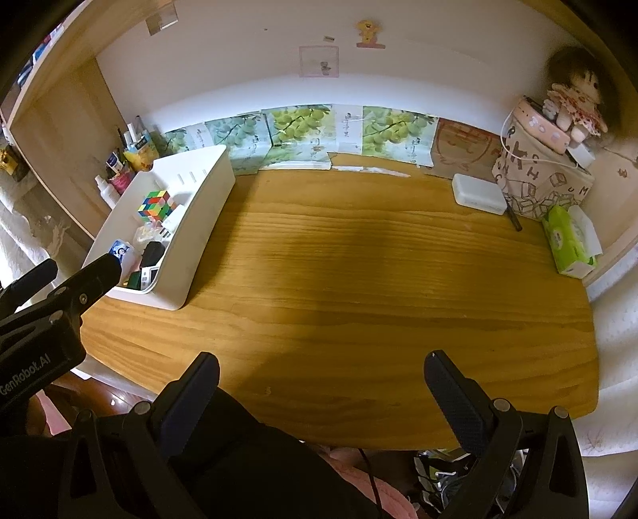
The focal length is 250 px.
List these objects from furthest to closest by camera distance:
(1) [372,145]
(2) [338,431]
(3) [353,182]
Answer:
(1) [372,145] → (3) [353,182] → (2) [338,431]

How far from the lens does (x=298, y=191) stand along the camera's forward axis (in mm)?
425

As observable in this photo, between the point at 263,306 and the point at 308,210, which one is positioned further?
the point at 308,210

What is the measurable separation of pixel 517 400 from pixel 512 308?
140 mm

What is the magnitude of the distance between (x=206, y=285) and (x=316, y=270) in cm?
17.0

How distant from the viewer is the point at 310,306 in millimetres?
322

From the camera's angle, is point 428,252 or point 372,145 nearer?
point 428,252

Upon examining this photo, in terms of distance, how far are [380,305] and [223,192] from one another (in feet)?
1.116

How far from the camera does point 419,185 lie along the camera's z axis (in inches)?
16.38

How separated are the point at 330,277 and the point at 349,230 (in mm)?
86

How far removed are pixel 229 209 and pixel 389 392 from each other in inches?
15.60

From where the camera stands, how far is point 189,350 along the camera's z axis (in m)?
0.302

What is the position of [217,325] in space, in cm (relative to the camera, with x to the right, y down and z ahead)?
(-14.8, 6.1, 31.8)

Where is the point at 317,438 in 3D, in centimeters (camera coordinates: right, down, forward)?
(-0.7, 18.1, 24.5)

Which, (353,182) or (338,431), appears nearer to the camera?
(338,431)

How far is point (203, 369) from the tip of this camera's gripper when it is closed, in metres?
0.065

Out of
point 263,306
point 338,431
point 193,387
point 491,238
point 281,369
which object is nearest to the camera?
point 193,387

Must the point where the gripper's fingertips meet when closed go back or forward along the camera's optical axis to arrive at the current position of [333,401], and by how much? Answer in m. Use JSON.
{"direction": "forward", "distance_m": 0.136}

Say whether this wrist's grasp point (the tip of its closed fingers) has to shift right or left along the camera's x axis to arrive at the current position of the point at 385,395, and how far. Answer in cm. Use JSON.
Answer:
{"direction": "right", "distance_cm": 7.3}

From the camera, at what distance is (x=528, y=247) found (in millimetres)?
341

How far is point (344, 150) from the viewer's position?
0.476 meters

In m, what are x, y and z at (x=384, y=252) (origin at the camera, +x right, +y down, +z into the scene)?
(0.090, -0.043, 0.352)

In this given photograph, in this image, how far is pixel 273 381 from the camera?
28.0 centimetres

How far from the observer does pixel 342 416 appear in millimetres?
256

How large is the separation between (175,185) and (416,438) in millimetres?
666

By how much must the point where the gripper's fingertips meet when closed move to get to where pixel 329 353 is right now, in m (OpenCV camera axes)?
(0.007, 0.050, 0.163)

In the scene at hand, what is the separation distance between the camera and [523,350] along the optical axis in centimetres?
26.3
